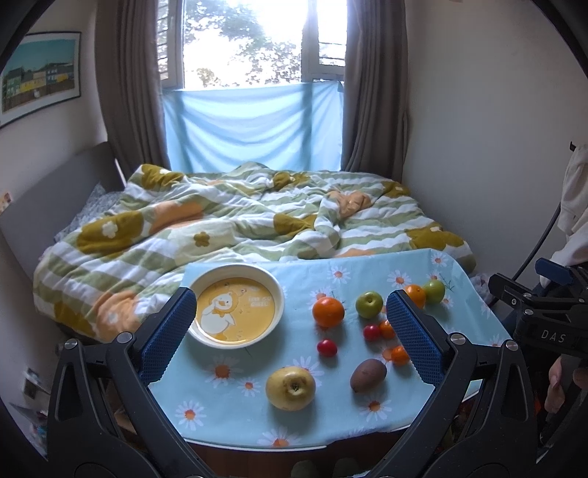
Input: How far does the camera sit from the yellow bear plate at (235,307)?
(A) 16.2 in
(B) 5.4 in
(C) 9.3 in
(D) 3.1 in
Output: A
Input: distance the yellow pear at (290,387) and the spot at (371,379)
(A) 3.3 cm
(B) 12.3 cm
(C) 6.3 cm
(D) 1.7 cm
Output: B
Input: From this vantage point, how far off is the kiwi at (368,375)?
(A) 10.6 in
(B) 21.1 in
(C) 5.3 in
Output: A
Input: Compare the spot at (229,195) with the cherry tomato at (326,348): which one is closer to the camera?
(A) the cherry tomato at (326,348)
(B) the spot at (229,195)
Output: A
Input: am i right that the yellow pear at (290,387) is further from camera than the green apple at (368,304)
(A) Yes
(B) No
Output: B
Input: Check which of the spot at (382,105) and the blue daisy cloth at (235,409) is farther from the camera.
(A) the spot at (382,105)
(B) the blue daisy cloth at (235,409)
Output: A
